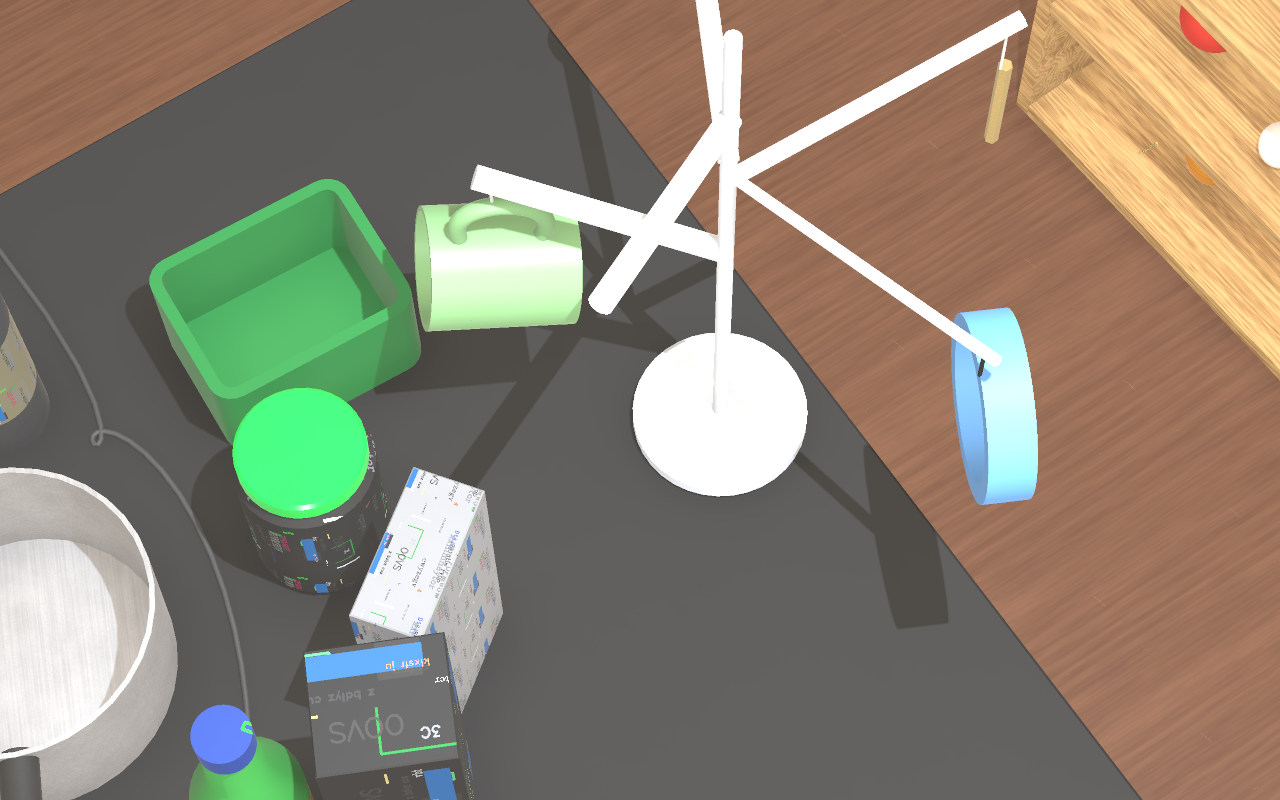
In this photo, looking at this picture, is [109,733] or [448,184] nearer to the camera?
[109,733]

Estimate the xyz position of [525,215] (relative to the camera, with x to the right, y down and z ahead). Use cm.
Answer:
(-6.1, -9.8, 151.8)

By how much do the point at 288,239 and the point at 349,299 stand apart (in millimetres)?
54

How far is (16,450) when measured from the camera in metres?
1.70

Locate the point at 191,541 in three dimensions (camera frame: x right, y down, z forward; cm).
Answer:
(-26.3, 8.3, 167.6)

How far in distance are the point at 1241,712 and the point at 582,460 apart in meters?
1.11

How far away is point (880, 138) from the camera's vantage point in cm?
286.6

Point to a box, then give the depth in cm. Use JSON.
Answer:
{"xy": [435, 575], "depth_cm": 147.1}

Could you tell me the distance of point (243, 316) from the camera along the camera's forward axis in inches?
68.29

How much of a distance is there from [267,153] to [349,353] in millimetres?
188

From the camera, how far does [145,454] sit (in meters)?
1.70

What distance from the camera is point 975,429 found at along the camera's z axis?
1.45 metres

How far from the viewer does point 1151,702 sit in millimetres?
2612

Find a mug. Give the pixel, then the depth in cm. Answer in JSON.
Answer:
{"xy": [496, 266], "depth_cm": 153.9}

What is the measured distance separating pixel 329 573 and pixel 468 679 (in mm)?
101

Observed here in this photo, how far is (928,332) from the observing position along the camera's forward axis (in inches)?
109.19

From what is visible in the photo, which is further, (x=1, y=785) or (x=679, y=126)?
(x=679, y=126)

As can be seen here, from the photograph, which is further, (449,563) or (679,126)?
(679,126)

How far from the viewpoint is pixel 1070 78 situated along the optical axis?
2.87 m
